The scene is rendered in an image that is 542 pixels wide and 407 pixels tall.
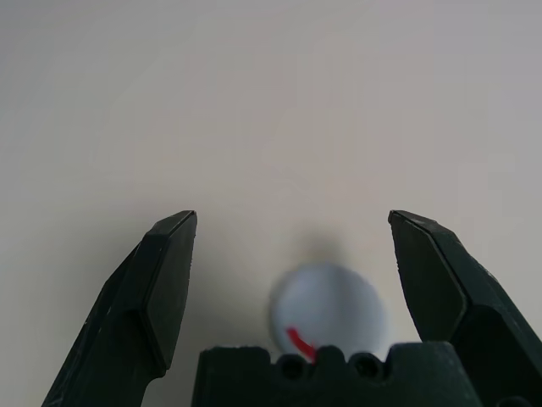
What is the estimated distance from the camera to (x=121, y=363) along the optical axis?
0.238ft

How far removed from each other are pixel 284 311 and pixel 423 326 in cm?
6.3

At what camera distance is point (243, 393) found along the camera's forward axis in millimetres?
56

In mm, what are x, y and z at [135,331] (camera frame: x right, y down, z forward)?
(-30, 30, 78)

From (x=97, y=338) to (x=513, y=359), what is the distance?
3.37 inches

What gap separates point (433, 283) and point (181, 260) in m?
0.074

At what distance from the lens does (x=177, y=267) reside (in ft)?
0.328

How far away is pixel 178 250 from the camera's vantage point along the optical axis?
4.01 inches

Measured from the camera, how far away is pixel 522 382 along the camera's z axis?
0.065 meters

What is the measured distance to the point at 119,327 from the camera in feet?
0.240

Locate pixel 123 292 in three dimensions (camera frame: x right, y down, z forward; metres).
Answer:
(-0.034, 0.021, 0.079)

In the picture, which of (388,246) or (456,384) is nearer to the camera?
(456,384)

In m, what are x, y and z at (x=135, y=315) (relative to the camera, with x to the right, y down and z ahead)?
(-0.030, 0.026, 0.076)

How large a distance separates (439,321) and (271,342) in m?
0.074

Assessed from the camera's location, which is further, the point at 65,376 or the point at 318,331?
the point at 318,331

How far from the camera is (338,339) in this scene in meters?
0.137

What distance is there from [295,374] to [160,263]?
4.5 cm

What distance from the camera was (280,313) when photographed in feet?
0.477

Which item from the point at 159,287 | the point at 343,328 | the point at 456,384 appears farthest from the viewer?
the point at 343,328

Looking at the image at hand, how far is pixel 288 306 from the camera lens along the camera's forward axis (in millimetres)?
147

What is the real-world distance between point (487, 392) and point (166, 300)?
7.9 centimetres

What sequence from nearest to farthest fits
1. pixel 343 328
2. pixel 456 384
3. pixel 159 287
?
1. pixel 456 384
2. pixel 159 287
3. pixel 343 328

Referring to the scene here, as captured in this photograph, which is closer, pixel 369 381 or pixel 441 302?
pixel 369 381
